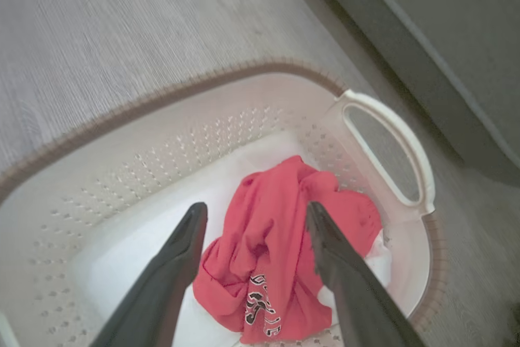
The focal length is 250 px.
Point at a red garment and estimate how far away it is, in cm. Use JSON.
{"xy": [257, 284], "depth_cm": 20.6}
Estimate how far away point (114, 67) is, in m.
0.347
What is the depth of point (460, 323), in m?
0.342
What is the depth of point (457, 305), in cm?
34.9
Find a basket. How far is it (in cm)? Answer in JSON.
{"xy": [18, 330], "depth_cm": 14.9}
